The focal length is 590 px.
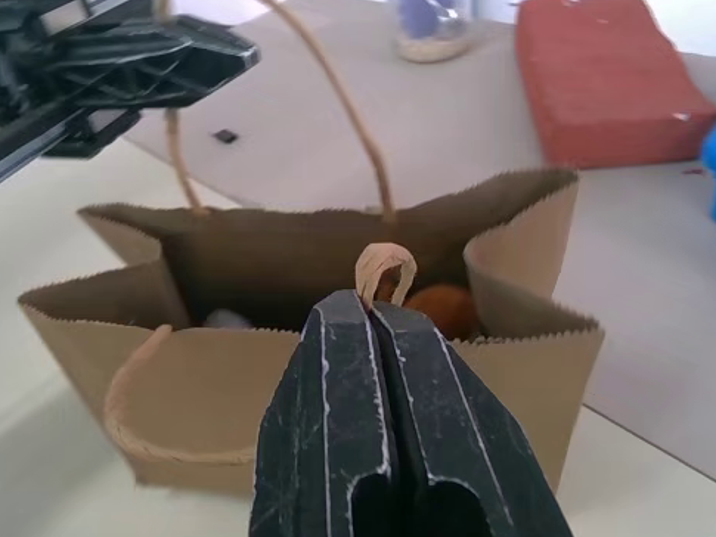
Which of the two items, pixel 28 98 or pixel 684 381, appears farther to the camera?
pixel 684 381

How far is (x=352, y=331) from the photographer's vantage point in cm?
7.8

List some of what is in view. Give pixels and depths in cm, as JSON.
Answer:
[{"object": "plush toys", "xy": [443, 307], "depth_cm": 24.6}]

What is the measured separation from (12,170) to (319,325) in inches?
6.02

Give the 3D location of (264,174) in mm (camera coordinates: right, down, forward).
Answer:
(-83, -83, 516)

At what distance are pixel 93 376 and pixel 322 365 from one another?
0.639ft

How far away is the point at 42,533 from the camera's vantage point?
0.303 m

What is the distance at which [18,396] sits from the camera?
37.5cm

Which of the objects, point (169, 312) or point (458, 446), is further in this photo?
point (169, 312)

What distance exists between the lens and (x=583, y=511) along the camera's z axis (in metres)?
0.276

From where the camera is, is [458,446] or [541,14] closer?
[458,446]

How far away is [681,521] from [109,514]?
278 millimetres

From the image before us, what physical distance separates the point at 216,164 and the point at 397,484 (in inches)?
20.28

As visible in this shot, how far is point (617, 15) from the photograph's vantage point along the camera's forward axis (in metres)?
0.538

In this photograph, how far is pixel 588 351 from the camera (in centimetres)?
17.0

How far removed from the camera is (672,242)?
0.385 meters

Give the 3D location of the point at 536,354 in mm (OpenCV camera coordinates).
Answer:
(50, 24, 169)

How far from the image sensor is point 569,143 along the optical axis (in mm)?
437
